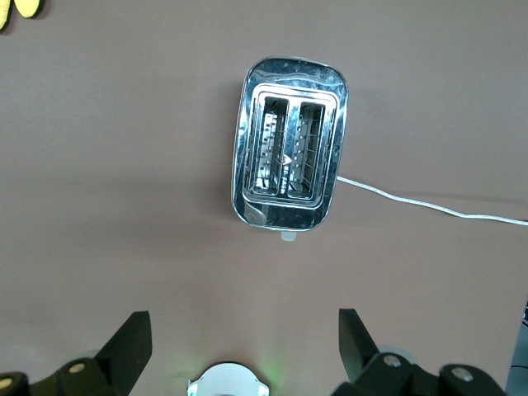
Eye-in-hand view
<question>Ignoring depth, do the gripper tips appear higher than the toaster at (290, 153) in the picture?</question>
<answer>no</answer>
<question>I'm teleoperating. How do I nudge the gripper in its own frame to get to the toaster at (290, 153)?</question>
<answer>0.050 metres to the right, 0.092 metres up, 0.313 metres forward</answer>
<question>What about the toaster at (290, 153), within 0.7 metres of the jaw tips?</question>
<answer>yes</answer>
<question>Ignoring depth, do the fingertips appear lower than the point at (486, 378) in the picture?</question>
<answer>no</answer>
